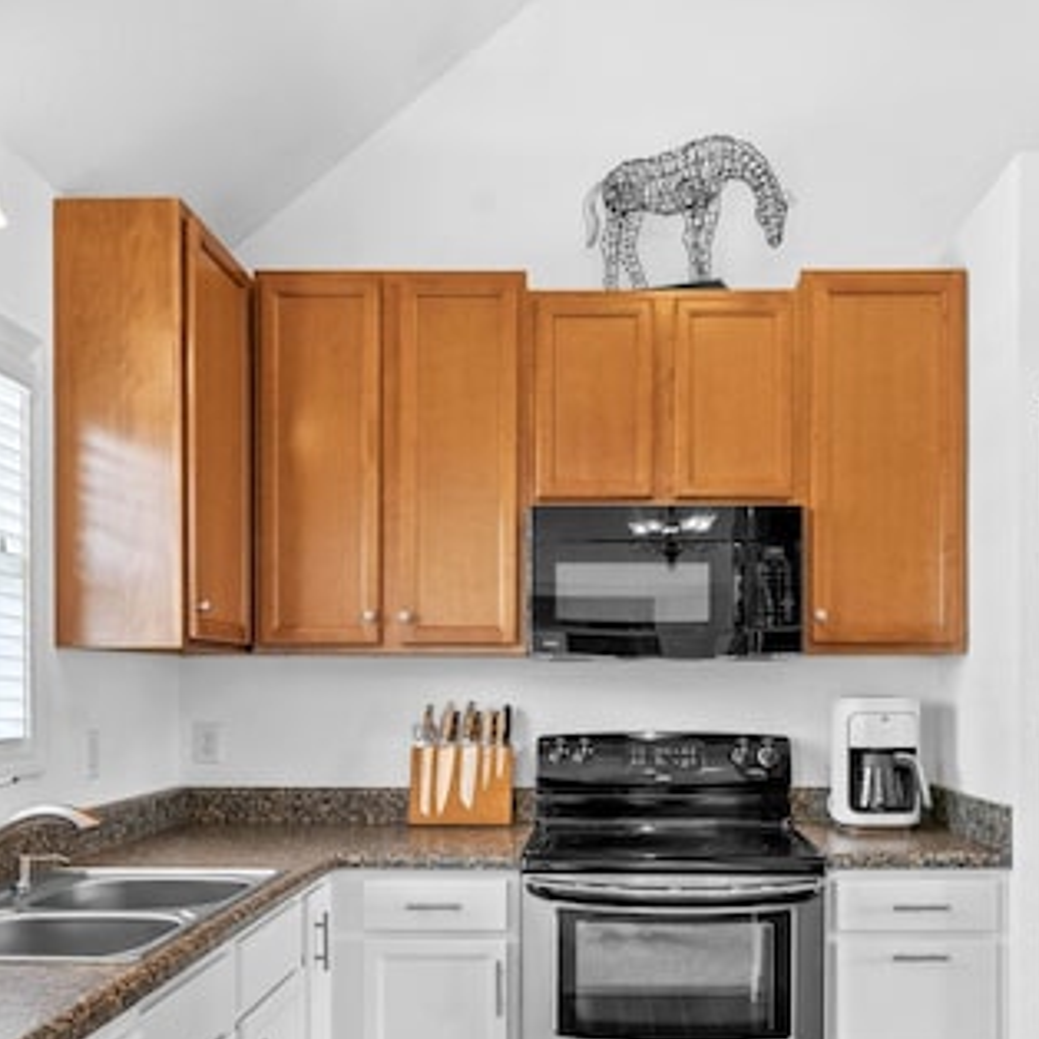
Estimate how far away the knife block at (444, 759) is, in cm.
357.8
